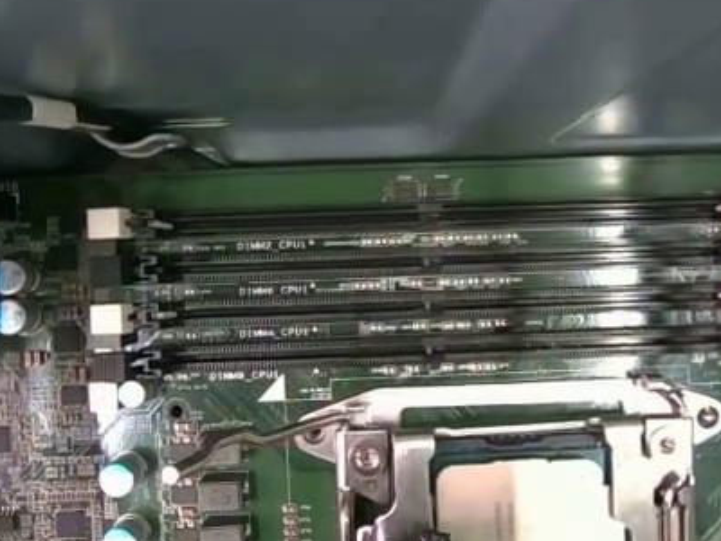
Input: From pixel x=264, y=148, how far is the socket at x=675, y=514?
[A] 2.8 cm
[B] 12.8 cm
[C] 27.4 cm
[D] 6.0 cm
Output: B
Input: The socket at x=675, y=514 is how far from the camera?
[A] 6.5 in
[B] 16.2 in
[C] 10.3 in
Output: A
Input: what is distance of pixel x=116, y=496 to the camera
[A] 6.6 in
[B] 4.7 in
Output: A
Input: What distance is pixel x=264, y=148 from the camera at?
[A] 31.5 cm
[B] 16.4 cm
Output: B
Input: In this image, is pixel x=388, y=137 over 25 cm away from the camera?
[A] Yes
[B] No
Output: B
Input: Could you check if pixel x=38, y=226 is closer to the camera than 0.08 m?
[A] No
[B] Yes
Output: A
